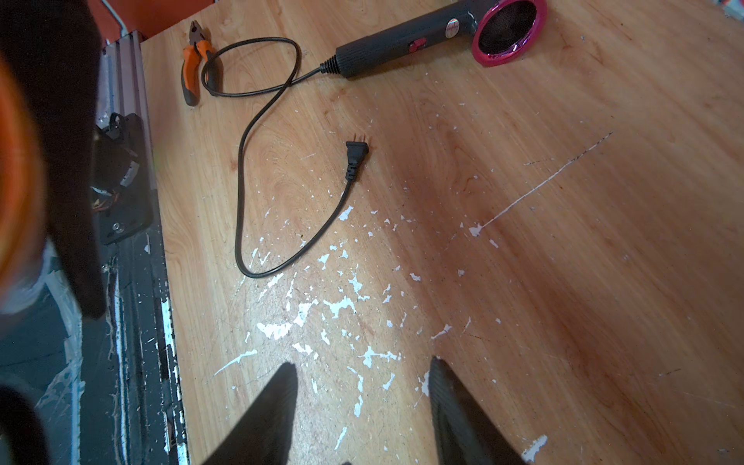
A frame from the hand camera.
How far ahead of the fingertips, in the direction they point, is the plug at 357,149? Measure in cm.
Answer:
Still 25.2 cm.
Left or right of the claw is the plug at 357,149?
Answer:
Left for the plug at 357,149.
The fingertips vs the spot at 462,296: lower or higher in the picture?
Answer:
The fingertips are lower in the picture.
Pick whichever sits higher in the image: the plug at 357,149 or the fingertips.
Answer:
In the image, the plug at 357,149 appears higher than the fingertips.
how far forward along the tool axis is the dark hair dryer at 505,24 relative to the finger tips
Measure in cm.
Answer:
30.6 cm or so.
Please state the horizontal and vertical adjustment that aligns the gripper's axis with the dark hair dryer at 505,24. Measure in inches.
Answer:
It's 6.3 in to the right and 5.8 in up.
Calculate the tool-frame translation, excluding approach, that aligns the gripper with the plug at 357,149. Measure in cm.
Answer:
To center the plug at 357,149 on the tool axis, the gripper moves 1.0 cm to the left and 2.6 cm up.
